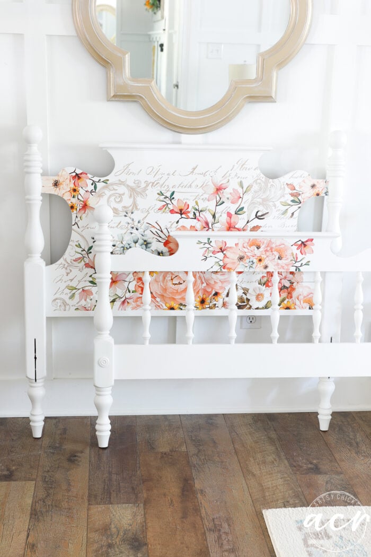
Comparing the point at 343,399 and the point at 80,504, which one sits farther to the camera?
the point at 343,399

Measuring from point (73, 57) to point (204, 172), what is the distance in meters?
0.58

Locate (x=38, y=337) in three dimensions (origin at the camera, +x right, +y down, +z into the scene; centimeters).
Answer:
(-49, 20, 196)

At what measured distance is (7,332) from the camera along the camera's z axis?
2.13 meters

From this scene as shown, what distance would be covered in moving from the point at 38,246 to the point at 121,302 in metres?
0.35

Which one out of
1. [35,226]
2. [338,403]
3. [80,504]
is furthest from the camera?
[338,403]

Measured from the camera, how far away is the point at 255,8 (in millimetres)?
1988

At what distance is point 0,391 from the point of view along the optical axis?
84.7 inches

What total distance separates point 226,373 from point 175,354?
18cm

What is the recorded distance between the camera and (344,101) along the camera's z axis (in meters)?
2.09

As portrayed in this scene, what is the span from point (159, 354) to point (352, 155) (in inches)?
39.7

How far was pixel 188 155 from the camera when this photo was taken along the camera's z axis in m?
2.02

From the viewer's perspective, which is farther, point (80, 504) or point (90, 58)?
point (90, 58)

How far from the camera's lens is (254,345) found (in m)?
1.93

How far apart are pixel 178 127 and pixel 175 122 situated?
0.02m

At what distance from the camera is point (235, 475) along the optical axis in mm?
1787

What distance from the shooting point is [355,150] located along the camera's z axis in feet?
7.02

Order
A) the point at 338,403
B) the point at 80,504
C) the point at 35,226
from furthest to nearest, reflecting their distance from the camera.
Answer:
the point at 338,403
the point at 35,226
the point at 80,504

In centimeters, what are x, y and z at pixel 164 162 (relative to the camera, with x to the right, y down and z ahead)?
(-7, -40, 202)

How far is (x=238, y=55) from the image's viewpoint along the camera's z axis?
201cm

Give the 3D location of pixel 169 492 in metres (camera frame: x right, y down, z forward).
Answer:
(-0.05, 0.61, 1.70)

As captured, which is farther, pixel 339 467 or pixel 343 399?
pixel 343 399

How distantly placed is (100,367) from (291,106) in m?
1.12
